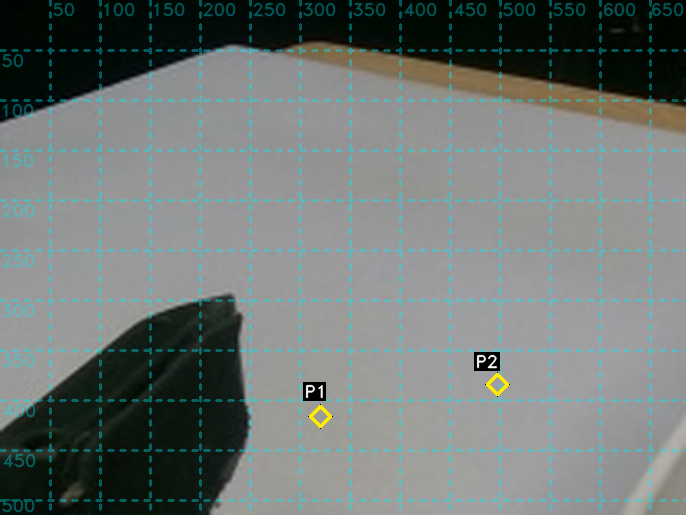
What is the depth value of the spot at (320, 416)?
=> around 0.258 m
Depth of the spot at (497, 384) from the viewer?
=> around 0.256 m
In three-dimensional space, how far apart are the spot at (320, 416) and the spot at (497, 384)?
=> around 0.067 m
